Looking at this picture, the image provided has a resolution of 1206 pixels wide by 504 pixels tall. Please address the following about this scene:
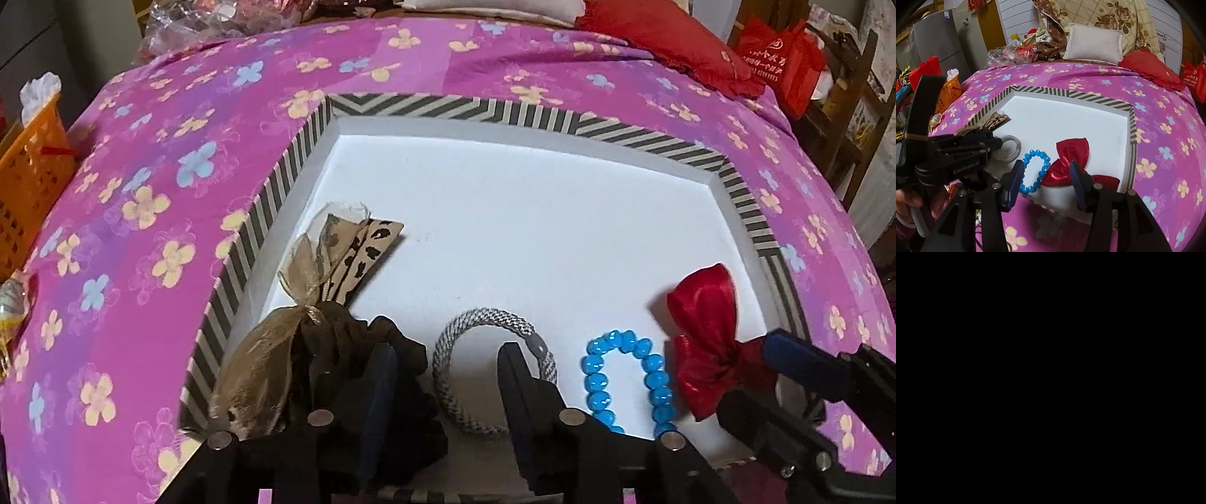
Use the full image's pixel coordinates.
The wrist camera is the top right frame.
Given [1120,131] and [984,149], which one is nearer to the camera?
[984,149]

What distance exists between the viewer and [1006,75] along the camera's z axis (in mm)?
542

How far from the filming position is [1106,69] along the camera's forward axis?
0.354 m

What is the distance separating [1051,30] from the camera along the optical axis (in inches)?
24.47

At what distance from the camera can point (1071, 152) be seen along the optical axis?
0.502 ft

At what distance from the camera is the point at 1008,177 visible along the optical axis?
0.280 ft

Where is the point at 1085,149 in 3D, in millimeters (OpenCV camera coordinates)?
(53, 23, 150)

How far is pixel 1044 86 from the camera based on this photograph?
13.84 inches

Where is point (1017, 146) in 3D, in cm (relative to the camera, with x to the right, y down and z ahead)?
(-4.9, 2.5, 20.7)

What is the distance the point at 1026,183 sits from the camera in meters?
0.163

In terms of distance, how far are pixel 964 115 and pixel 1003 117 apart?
0.206m

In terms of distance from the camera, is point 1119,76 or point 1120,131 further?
point 1119,76

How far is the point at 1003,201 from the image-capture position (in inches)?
2.55

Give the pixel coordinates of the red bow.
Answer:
(1070, 161)

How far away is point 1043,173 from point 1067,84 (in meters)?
0.291

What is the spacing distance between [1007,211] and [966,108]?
42.3 cm

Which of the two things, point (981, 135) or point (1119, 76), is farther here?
point (1119, 76)

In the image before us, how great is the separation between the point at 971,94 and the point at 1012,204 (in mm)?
578
